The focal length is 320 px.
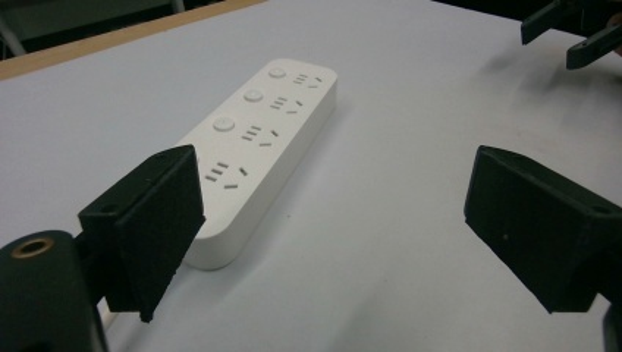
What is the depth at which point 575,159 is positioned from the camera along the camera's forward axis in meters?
0.27

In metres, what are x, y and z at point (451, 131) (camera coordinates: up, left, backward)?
(0.041, -0.126, -0.287)

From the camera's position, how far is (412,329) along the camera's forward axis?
163mm

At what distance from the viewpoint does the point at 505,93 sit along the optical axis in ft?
1.12

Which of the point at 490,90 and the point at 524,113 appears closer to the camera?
the point at 524,113

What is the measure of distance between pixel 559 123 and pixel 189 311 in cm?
35.1

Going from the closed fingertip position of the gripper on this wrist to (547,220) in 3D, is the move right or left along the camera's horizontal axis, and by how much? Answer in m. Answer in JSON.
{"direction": "right", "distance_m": 0.043}

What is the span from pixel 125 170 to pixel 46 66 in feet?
0.85

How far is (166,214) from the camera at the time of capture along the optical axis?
0.253 ft

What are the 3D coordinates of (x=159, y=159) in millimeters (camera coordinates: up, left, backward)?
(5, 42, -88)

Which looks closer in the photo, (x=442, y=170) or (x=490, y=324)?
(x=490, y=324)

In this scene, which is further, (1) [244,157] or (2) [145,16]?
(2) [145,16]

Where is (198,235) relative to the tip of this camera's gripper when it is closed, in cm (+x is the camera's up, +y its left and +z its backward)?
(-2.8, 6.6, -4.8)

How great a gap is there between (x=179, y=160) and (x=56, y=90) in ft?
1.03

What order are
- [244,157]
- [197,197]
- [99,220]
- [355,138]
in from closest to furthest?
1. [99,220]
2. [197,197]
3. [244,157]
4. [355,138]

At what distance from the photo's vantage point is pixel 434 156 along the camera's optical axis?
0.858ft

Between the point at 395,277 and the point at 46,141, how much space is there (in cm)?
28.3

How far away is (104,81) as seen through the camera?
12.58 inches

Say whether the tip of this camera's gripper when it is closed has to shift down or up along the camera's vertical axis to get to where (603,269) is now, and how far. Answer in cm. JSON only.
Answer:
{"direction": "down", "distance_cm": 1.7}

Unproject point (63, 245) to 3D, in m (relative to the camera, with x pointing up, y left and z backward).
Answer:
(-0.013, 0.047, -0.059)

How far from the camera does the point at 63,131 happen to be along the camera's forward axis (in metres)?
0.26

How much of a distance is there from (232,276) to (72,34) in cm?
187.4

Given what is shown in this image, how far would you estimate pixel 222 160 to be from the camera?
19.9cm

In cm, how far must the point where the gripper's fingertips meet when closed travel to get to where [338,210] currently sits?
10.8

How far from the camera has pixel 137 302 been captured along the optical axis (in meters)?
0.07

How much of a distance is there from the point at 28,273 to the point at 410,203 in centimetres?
20.7

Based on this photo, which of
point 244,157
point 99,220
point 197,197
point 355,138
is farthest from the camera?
point 355,138
